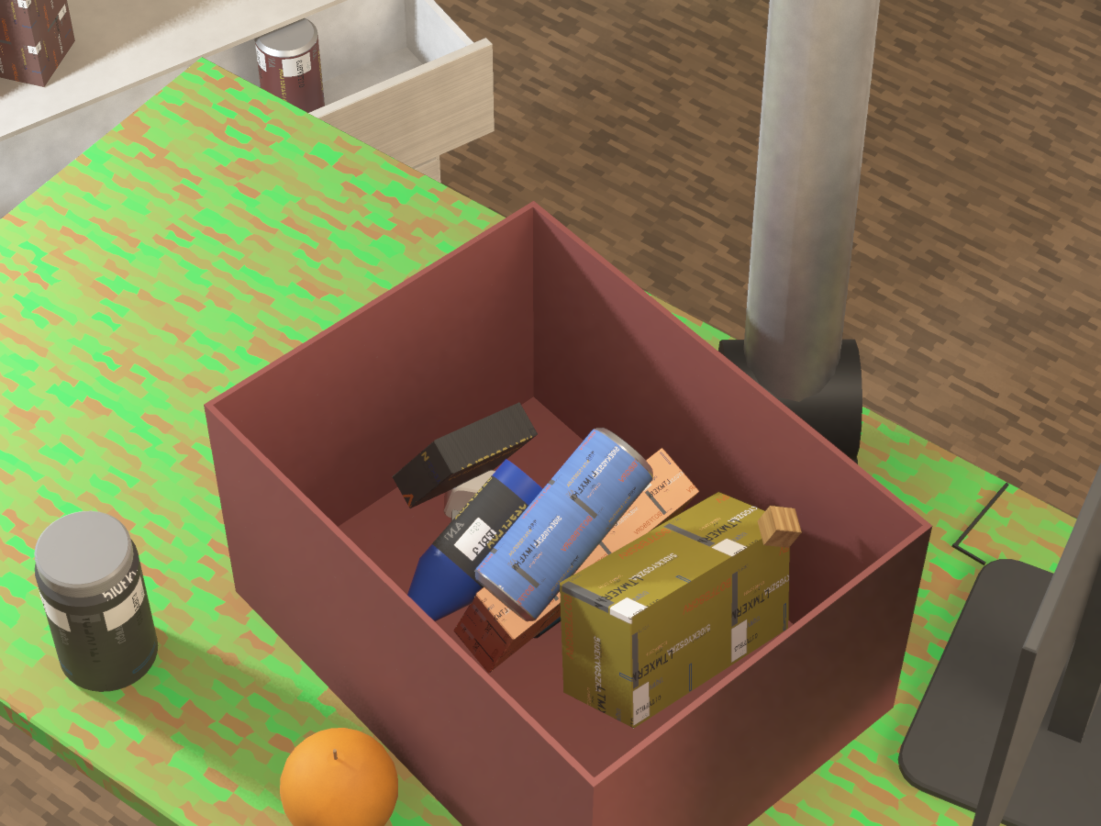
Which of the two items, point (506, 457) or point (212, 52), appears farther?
point (212, 52)

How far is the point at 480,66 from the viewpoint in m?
2.420

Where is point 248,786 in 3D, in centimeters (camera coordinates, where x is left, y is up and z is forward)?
(21.5, -26.5, 165.1)

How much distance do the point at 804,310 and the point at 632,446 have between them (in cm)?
21.1

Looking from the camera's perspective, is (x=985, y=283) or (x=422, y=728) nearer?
(x=422, y=728)

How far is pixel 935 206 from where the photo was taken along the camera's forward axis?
3.197m

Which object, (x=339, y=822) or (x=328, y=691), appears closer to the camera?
(x=339, y=822)

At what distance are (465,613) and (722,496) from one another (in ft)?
0.656

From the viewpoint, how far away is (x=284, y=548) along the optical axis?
161.7cm

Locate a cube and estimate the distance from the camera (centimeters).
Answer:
(779, 527), 158.0 centimeters

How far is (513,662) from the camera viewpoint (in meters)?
1.716

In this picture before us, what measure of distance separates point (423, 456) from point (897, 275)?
60.93 inches

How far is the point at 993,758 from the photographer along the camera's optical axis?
130.6 centimetres

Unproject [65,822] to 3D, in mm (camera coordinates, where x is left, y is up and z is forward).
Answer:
(538, -454, 2574)

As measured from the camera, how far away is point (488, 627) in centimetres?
161.3

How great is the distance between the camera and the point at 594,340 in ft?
5.742

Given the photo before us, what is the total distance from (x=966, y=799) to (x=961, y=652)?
4.93 inches

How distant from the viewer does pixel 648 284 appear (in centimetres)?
310.1
